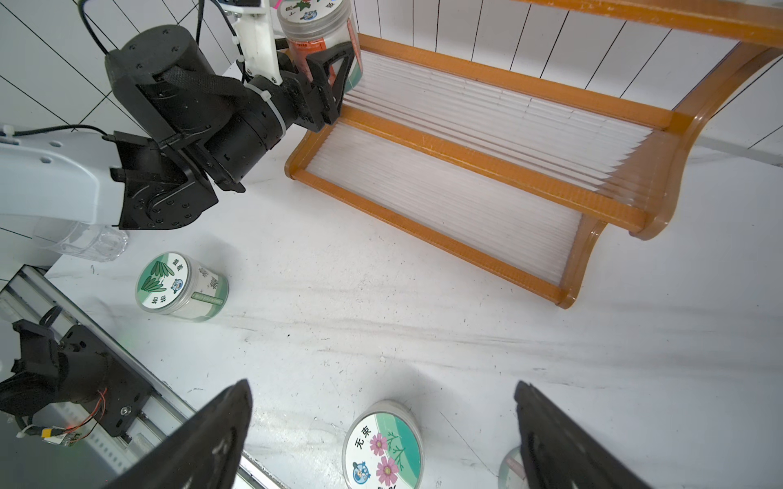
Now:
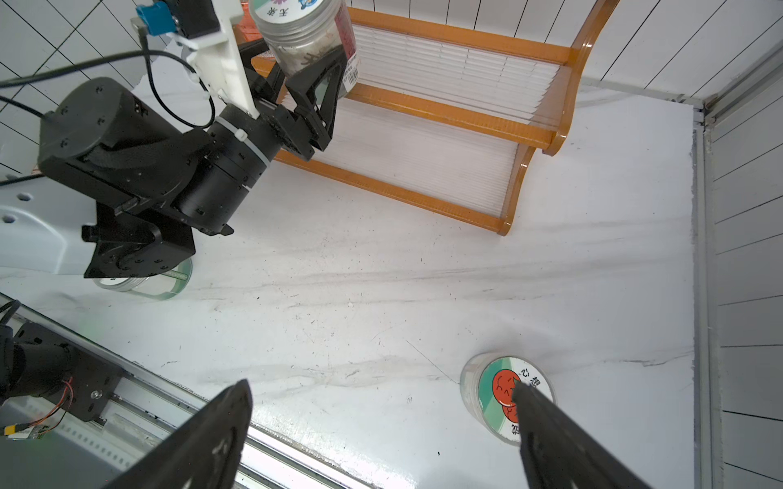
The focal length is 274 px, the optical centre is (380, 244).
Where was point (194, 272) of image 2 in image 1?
[229, 296]
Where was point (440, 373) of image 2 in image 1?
[476, 459]
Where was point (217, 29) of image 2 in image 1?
moved
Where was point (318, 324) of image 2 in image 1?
[347, 376]
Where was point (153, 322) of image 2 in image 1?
[186, 344]
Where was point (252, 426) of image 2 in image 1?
[268, 476]
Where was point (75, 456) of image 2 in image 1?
[99, 470]
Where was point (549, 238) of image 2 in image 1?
[619, 318]
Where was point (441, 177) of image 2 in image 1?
[494, 229]
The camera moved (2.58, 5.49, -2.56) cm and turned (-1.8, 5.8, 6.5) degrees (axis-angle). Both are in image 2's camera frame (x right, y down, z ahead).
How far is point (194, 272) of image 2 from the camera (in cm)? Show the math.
Same point in image 1: (229, 296)
Lens distortion: small
Corrected for the turn = (229, 296) rotated by (1.8, -5.8, -6.5) degrees = (199, 309)
Disparity in y = 309 - 272 = 37 px
Pixels from centre = 309 - 244 = 65 px
Depth = (focal length * move down - pixels from centre * move ahead) / disparity = (274 * 5.49 - 65 * (-2.56)) / 37 = (1504.26 - (-166.4)) / 37 = 1670.66 / 37 = 45.2 cm
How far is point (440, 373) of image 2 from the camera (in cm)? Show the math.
Same point in image 1: (476, 459)
Lens distortion: small, but non-square pixels can throw off triangulation
Depth ≈ 37.8 cm
